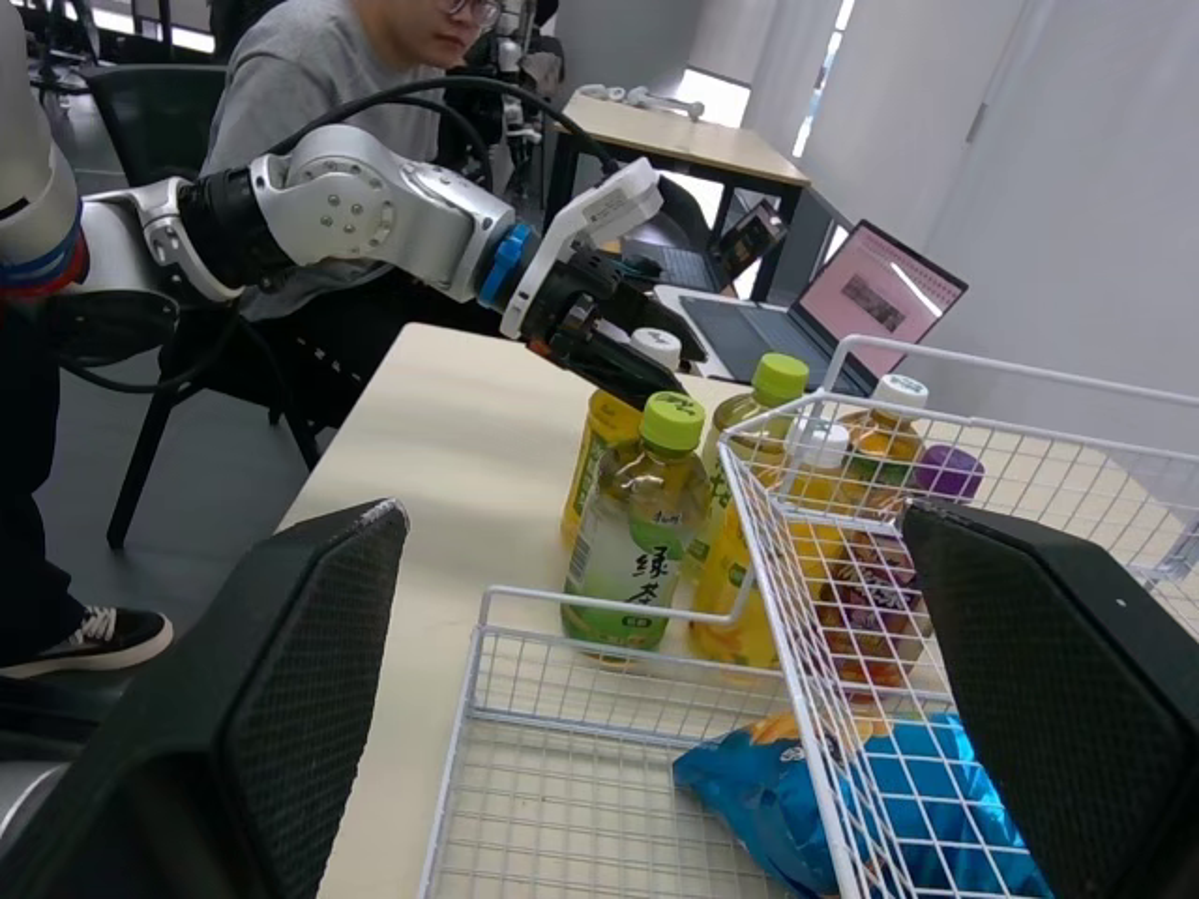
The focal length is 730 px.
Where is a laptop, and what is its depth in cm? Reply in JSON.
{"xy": [875, 289], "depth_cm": 117.7}
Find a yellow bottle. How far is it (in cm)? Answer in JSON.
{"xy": [613, 422], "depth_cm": 41.6}
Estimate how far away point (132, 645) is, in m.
1.103
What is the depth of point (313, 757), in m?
0.070
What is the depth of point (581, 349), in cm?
38.4
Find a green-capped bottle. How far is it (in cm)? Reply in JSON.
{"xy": [647, 506], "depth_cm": 35.3}
